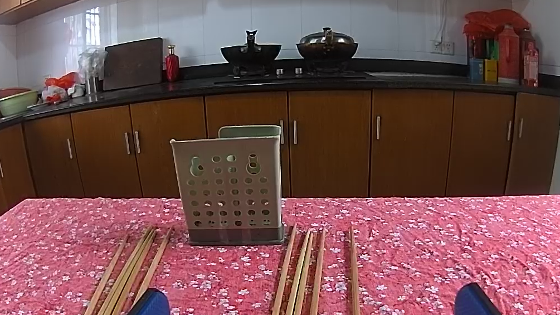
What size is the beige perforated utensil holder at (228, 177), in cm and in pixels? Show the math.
Physical size ≈ 14.7 cm
Edges: (225, 127), (229, 244)
Apparent size = √((229 − 225)² + (244 − 127)²) = 117 px
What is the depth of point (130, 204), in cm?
52.9
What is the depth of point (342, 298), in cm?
32.1
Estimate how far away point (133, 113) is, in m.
1.373
